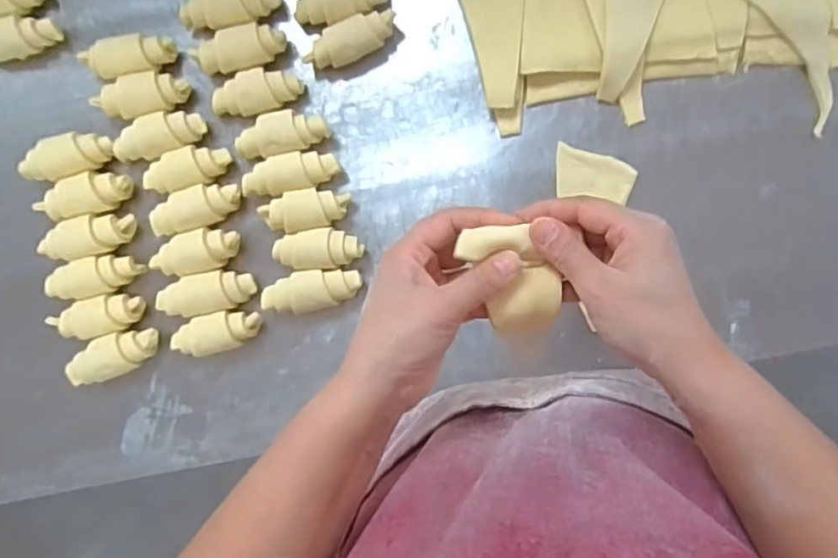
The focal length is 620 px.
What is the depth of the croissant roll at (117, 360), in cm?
54.0
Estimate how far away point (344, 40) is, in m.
0.52
